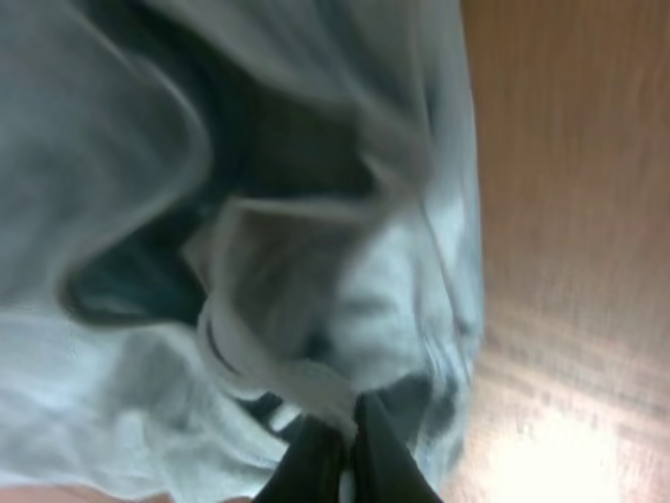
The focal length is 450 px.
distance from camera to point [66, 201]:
6.1 in
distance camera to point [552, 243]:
5.4 in
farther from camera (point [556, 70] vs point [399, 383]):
point [399, 383]
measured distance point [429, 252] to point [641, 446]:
4.0 in
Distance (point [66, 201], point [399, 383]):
5.0 in
